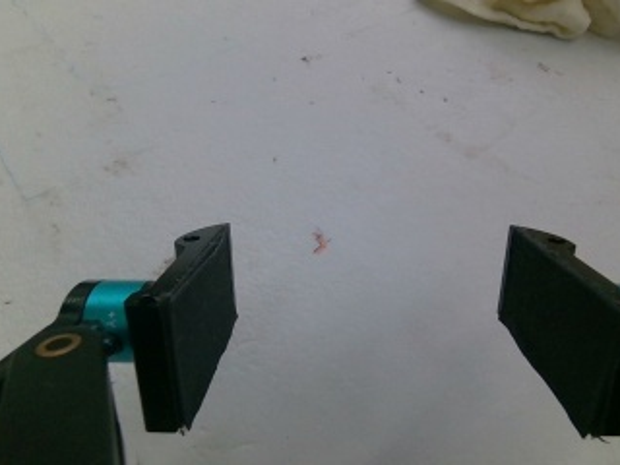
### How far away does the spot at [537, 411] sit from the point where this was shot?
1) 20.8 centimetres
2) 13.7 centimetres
2) 13.7 centimetres

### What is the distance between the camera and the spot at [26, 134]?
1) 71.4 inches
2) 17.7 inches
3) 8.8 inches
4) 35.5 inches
3) 8.8 inches

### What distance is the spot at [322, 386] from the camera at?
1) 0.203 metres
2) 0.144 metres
2) 0.144 metres

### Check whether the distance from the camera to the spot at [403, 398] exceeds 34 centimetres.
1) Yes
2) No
2) No

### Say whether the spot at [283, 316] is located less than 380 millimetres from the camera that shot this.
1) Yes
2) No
1) Yes

